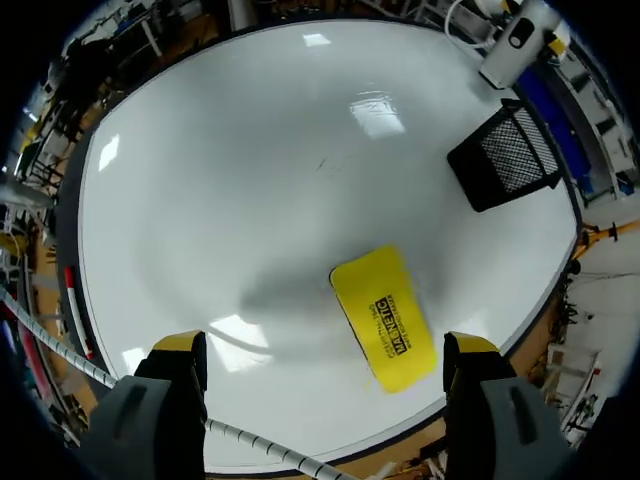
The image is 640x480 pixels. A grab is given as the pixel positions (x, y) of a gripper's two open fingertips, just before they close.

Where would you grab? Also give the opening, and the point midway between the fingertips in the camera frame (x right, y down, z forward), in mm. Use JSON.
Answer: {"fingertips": [[341, 342], [421, 300]], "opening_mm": 72, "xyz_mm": [45, 60, 151]}

